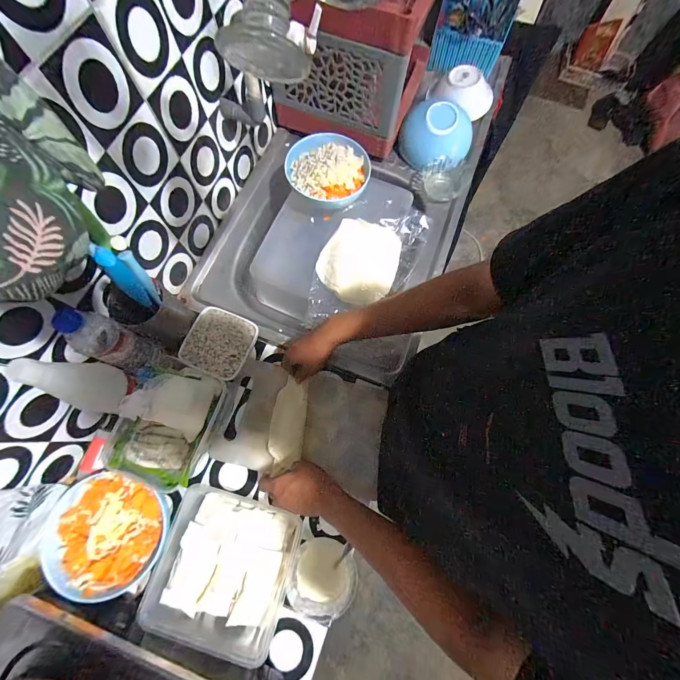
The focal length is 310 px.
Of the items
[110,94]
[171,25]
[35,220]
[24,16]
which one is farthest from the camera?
[171,25]

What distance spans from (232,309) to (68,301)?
281 millimetres

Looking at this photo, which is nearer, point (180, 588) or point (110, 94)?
point (110, 94)

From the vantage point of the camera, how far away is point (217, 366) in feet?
1.852

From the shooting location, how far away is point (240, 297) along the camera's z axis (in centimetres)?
69.6

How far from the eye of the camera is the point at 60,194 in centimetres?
22.3

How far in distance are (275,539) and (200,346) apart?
1.173ft

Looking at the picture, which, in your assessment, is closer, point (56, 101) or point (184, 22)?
point (56, 101)

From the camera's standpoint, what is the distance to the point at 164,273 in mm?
616

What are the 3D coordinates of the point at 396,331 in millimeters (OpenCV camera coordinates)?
(88, -13, 483)

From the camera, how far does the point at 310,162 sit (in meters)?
0.635

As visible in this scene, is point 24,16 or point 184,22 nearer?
point 24,16

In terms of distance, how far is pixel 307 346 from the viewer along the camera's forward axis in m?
0.511

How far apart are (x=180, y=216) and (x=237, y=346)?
269 millimetres

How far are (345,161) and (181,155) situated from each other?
30.3 centimetres

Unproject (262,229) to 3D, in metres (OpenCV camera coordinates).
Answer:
(-0.183, -0.259, 0.732)

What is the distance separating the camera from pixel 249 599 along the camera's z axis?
489 millimetres

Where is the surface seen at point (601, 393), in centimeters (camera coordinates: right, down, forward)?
(32.3, 6.6, 38.5)

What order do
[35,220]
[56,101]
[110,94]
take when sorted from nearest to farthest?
1. [35,220]
2. [56,101]
3. [110,94]

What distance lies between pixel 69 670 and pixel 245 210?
2.567 feet

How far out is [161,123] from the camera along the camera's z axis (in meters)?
0.485

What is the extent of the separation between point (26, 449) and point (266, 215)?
24.06 inches

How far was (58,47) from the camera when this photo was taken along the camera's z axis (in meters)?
0.329
